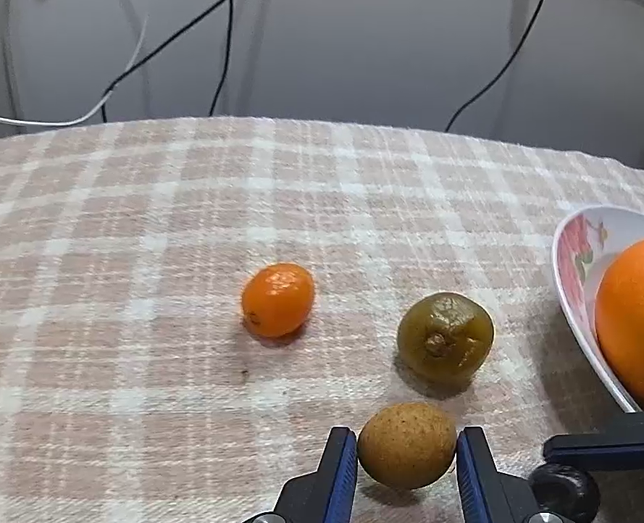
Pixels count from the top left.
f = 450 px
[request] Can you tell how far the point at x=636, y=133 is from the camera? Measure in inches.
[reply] The depth is 19.3 inches.
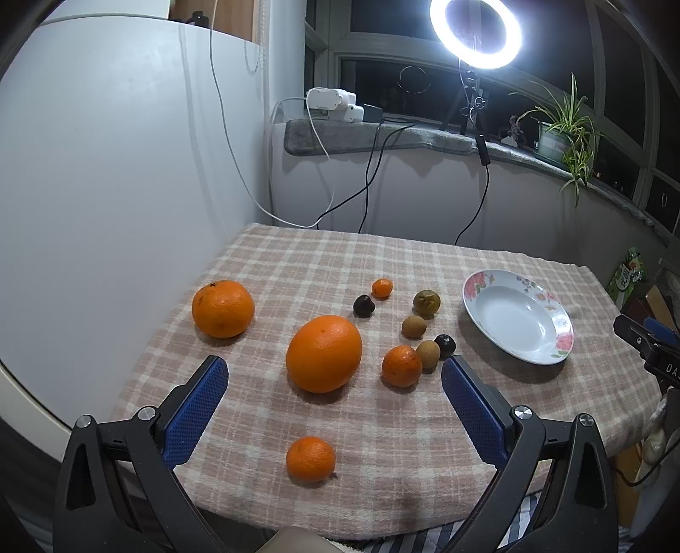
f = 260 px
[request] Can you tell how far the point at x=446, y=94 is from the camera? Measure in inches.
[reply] The depth is 37.7 inches.
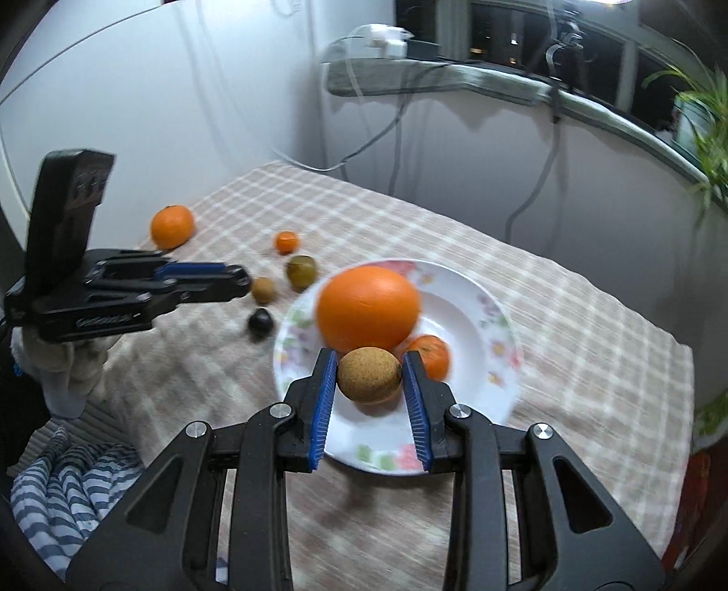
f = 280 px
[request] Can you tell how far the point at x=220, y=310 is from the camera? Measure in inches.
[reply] The depth is 10.2 inches.
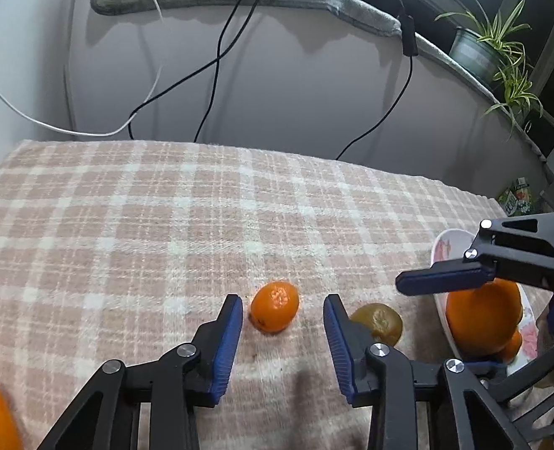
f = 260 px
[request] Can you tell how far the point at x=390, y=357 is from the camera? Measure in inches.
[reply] The depth is 2.8 inches.
